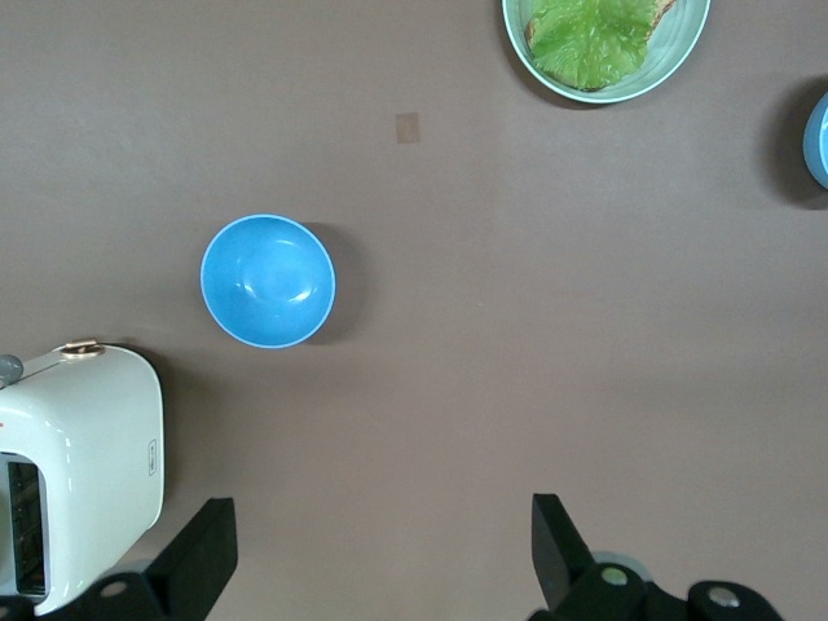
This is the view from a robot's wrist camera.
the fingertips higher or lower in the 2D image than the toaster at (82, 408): Lower.
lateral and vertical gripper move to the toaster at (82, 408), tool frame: Left by 29.5 cm / down by 4.6 cm.
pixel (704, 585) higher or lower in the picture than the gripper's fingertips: Lower.
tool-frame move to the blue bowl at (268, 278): Left by 15.3 cm / up by 6.9 cm / forward by 38.9 cm.
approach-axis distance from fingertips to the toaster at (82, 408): 28.3 cm.
